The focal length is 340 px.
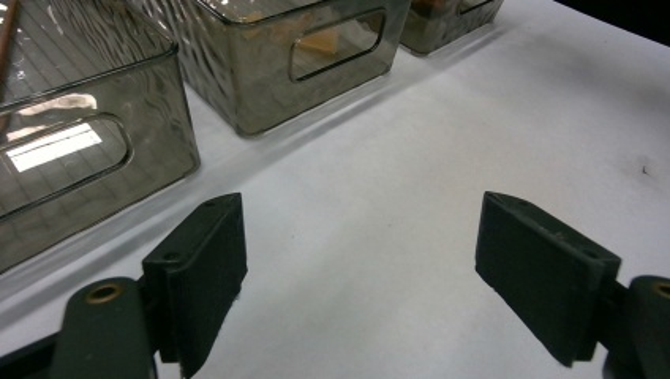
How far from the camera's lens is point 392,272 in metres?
0.177

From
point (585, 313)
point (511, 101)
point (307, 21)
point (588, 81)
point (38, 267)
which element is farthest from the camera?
point (588, 81)

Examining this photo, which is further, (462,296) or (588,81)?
(588,81)

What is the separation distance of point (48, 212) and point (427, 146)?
214 millimetres

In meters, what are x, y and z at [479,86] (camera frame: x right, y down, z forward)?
(0.128, -0.090, 0.298)

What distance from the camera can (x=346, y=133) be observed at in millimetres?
237

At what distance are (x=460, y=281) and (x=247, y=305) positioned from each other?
4.27 inches

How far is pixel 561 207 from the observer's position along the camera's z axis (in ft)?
0.728

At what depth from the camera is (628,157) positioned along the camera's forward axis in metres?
0.265

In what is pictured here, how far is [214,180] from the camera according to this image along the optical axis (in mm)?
197

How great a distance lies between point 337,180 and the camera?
210mm

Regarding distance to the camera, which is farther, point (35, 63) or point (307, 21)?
point (35, 63)

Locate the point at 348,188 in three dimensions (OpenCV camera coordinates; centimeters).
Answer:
(0.9, 0.0, 20.7)

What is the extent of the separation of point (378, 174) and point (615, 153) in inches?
7.85

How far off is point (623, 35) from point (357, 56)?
15.35 inches

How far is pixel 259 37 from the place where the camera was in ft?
0.557

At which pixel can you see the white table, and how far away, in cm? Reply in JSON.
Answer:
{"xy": [411, 158], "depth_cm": 23.1}

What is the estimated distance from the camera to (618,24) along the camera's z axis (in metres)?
0.473
